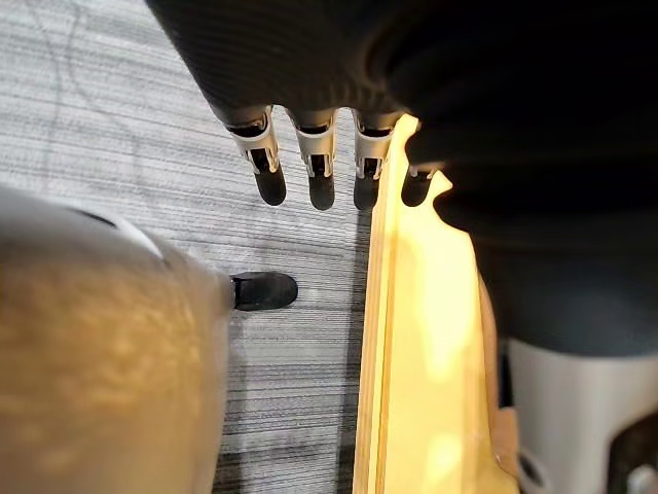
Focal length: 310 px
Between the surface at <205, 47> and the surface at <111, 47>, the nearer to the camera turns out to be the surface at <205, 47>.
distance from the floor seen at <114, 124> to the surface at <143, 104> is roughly 55 millimeters
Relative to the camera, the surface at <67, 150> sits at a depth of 468 millimeters.
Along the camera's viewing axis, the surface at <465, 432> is 407 millimeters out.
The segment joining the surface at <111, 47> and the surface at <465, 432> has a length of 800 millimeters.
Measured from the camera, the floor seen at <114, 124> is 491 millimeters away.
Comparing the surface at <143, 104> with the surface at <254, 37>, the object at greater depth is the surface at <143, 104>.
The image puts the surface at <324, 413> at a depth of 548 millimeters.
